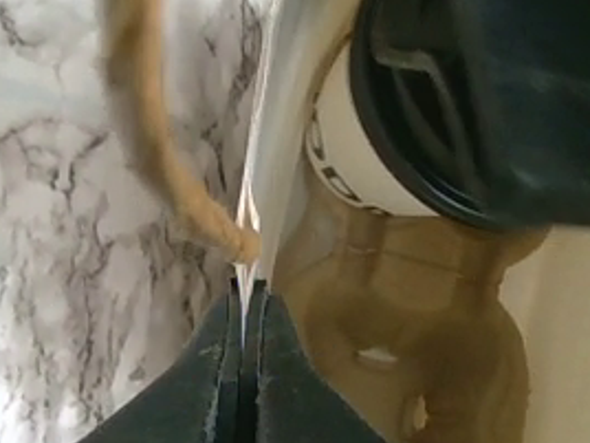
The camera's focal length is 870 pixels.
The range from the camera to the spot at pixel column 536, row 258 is 34.5 cm.
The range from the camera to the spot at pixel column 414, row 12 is 18.0 cm.
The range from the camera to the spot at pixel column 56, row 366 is 31.4 cm.
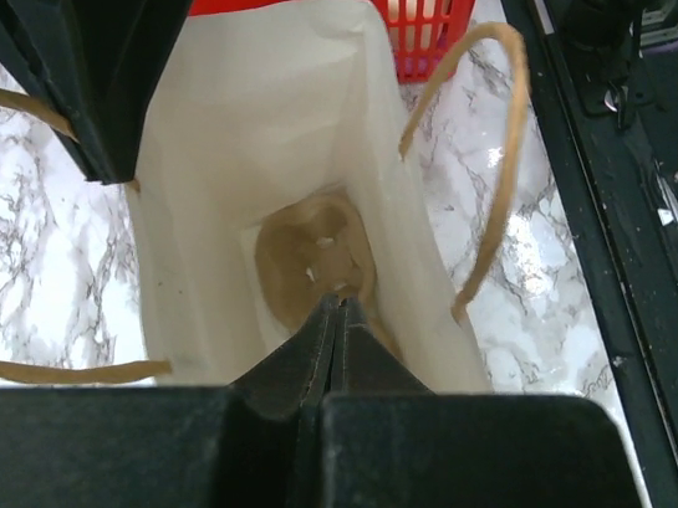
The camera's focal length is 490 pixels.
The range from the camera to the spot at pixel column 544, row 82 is 51.0 cm.
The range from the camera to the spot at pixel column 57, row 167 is 59.2 cm.
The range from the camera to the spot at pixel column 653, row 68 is 48.6 cm.
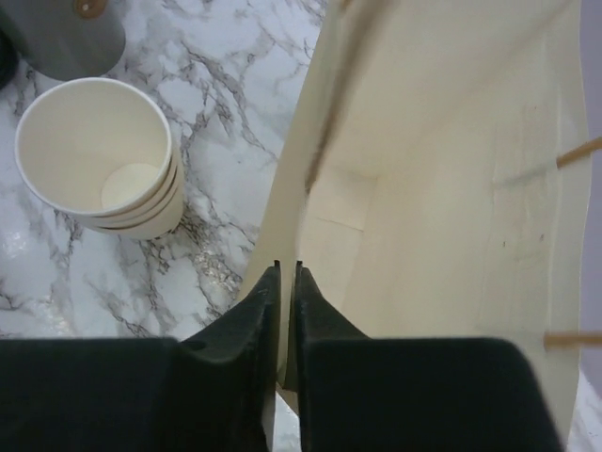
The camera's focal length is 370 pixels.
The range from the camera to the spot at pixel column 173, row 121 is 40.0 cm.
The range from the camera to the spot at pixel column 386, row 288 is 31.8 cm.
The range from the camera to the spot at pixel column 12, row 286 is 33.8 cm.
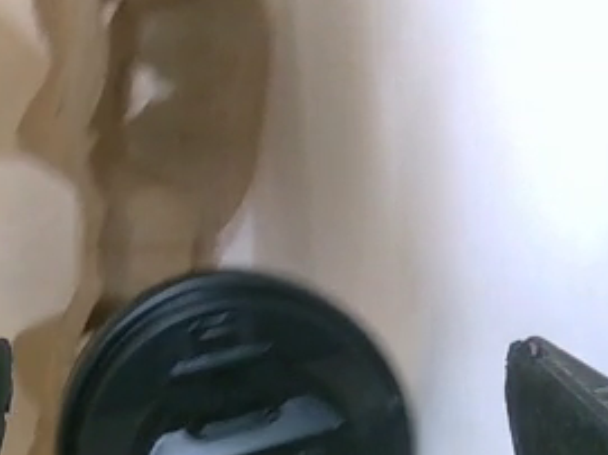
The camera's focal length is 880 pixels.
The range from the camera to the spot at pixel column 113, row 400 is 20.2 cm.
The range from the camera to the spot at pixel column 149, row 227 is 28.0 cm.
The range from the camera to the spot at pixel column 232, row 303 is 20.3 cm.
